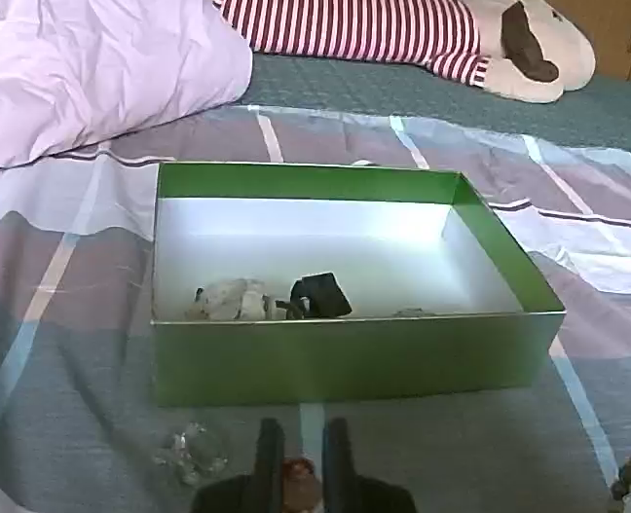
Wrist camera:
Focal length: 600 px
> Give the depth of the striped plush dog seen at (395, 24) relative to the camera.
106.3 centimeters.
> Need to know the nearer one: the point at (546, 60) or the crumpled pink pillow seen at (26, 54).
The crumpled pink pillow seen at (26, 54).
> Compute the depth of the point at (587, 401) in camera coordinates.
41.4 centimeters.
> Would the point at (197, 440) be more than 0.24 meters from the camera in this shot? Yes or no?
Yes.
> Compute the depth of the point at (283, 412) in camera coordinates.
37.2 centimeters.
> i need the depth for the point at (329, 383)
37.4 centimeters.
